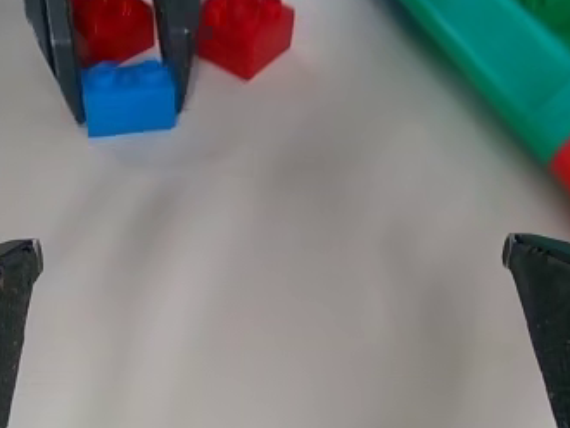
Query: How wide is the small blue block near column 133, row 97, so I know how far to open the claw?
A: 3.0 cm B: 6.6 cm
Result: A
